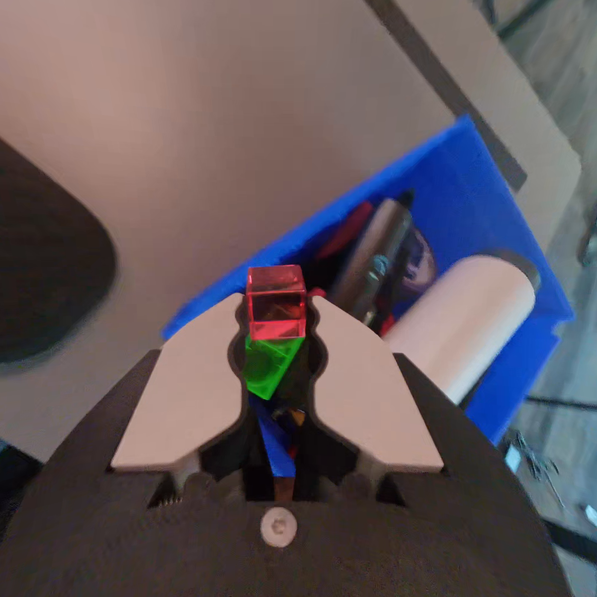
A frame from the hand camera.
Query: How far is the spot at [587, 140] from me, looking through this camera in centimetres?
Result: 220.5
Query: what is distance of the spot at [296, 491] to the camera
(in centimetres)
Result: 17.0
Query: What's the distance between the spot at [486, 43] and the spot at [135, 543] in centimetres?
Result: 68.3
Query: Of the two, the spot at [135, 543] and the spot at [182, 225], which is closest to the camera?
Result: spot at [135, 543]
